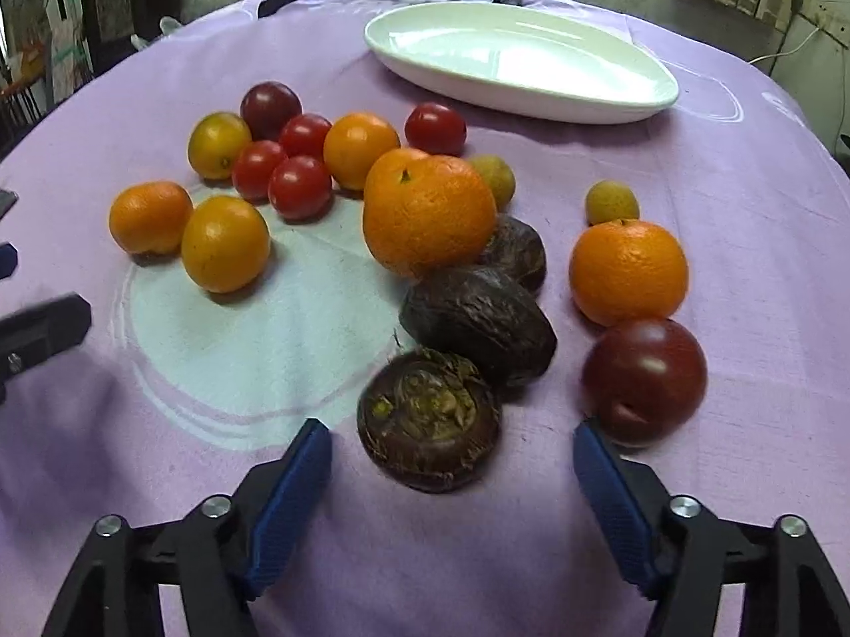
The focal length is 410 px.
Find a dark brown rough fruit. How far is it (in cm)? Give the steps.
Pixel: (427, 416)
Edge pixels: (368, 384), (491, 453)
Span in pixels = √((491 − 368)² + (453 − 384)²) = 141 px
Actual span ≈ 4.0 cm
Depth = focal length × actual span / span in pixels = 410 × 4.0 / 141 = 11.6 cm
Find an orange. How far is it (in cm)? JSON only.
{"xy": [146, 218], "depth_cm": 13.7}
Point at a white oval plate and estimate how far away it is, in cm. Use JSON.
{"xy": [494, 56], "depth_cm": 29.7}
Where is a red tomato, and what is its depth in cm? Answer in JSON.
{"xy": [435, 127], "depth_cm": 19.4}
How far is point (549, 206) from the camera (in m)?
0.19
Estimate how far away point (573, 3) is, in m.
0.46
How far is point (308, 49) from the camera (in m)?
0.31
